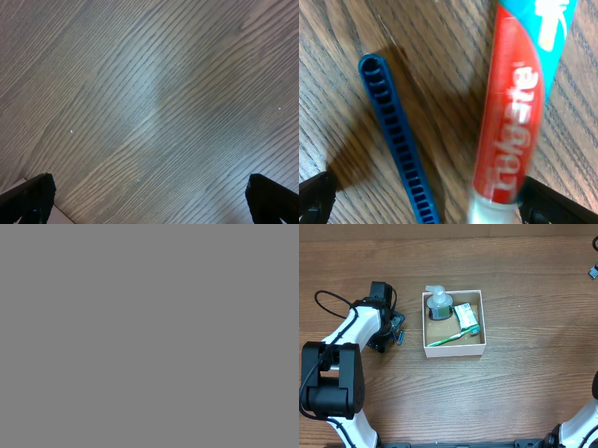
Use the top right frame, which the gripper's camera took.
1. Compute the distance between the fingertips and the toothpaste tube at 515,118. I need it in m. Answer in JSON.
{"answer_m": 0.051}
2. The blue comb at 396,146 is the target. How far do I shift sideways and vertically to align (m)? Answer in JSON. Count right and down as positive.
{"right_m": -0.011, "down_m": -0.023}
